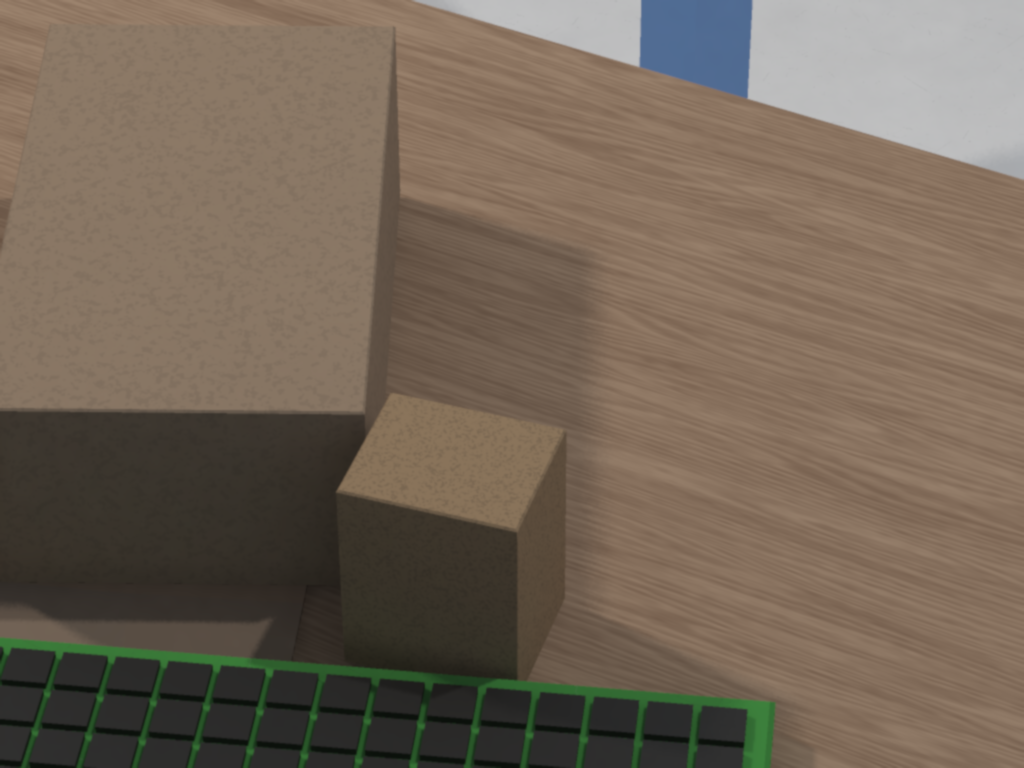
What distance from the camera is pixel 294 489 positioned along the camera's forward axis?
1226mm

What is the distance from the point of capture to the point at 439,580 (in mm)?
1187

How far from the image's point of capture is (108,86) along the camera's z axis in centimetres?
135.5

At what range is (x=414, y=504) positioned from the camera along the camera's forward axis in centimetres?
117.0

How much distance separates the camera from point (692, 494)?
1.299 meters

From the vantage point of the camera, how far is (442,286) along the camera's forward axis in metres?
1.397

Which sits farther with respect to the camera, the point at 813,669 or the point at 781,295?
the point at 781,295

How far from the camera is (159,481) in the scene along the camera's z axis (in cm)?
122.5

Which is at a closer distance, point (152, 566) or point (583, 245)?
point (152, 566)

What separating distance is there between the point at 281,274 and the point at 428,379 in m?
0.110

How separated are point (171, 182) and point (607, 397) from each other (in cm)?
19.2

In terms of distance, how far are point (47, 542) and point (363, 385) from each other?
0.442ft

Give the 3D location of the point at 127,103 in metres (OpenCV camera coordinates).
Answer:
(-0.153, -0.111, 1.346)

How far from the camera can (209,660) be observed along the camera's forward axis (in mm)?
1208

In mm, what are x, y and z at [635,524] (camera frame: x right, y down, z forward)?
(47, 53, 1286)

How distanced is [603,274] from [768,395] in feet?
0.329

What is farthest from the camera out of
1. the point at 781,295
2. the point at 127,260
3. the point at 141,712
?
the point at 781,295

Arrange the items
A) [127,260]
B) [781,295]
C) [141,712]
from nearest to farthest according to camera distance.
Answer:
[141,712] → [127,260] → [781,295]

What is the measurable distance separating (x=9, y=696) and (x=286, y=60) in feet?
1.021

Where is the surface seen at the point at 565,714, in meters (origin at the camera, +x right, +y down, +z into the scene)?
(0.019, 0.115, 1.183)

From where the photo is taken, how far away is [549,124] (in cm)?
148.3

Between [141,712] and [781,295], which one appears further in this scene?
[781,295]

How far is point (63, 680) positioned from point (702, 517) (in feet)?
0.834
